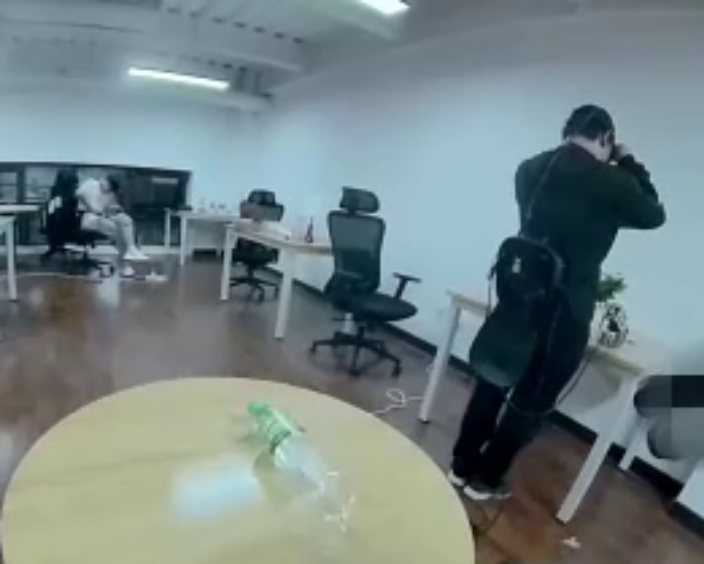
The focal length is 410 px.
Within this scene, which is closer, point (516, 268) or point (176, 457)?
point (176, 457)

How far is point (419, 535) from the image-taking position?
431 mm

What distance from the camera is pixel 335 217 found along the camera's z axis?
9.576ft

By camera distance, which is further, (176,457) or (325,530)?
(176,457)

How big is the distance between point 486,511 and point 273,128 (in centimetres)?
534.5

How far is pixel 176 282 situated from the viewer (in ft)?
14.251

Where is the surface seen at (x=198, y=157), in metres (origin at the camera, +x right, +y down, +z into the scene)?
(-2.203, -1.917, 5.785)

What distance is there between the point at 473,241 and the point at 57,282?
402.2 cm

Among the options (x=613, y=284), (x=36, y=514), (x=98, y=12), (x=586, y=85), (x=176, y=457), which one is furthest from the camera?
(x=98, y=12)

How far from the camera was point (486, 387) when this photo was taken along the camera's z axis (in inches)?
65.21

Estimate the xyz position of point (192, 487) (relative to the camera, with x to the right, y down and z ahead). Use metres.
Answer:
(-0.186, 0.246, 0.421)

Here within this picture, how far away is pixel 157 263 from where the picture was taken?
17.206 ft

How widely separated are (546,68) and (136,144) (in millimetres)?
4985

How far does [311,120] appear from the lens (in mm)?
4870

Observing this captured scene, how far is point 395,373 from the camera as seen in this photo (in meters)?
2.885

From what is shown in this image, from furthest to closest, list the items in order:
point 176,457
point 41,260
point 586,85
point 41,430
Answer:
point 41,260
point 586,85
point 41,430
point 176,457

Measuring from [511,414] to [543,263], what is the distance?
1.988 ft

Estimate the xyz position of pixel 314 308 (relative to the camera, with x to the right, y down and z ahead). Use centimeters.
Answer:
(-38.4, 27.4, 422.6)

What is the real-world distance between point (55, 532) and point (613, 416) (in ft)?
5.897

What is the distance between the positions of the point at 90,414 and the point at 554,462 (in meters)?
2.362

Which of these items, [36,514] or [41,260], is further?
[41,260]

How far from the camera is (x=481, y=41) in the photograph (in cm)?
302.5

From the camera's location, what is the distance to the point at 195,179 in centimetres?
583.1
